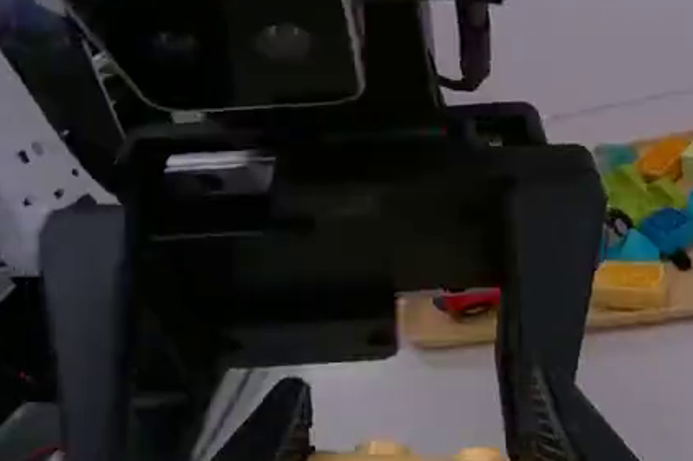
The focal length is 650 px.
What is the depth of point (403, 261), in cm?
15.7
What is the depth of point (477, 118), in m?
0.152
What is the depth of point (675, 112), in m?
0.743
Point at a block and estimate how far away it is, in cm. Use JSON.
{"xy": [623, 284], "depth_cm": 47.8}
